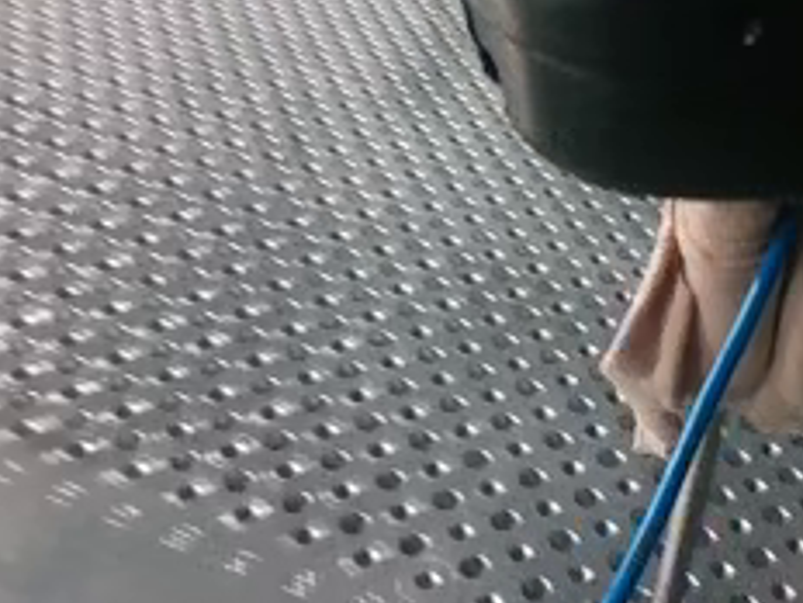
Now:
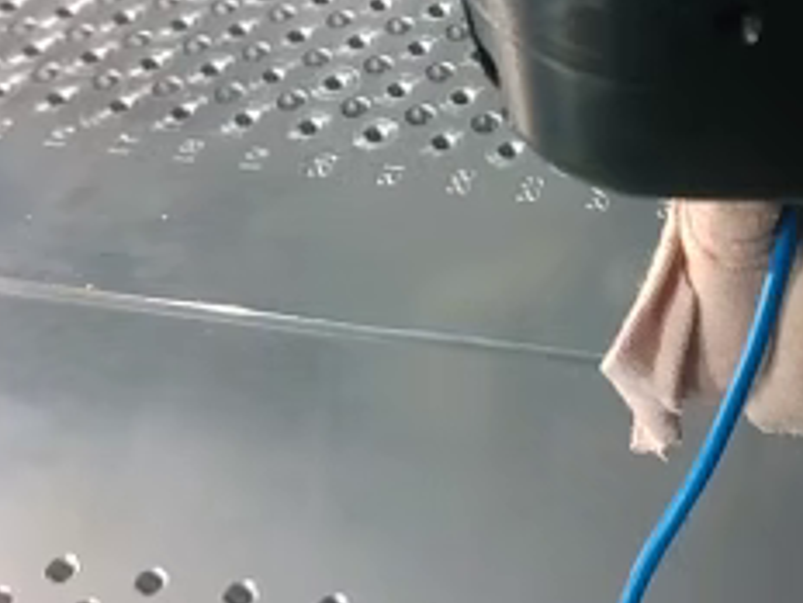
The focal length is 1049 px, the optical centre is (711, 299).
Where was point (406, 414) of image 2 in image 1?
out of view
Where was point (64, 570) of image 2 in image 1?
out of view
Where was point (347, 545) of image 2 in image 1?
out of view
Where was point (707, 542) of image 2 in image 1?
out of view
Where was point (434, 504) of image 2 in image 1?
out of view
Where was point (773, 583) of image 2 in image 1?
out of view
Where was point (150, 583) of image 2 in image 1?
out of view
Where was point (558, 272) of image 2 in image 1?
out of view
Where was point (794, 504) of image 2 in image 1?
out of view
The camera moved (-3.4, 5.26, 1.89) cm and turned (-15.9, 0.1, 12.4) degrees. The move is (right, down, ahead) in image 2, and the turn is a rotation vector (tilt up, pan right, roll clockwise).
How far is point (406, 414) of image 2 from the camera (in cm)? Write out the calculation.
Match in image 1: out of view, so can't triangulate
Depth by eye ≈ 24.8 cm
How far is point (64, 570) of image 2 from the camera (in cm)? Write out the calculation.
Match in image 1: out of view, so can't triangulate
Depth by eye ≈ 22.3 cm
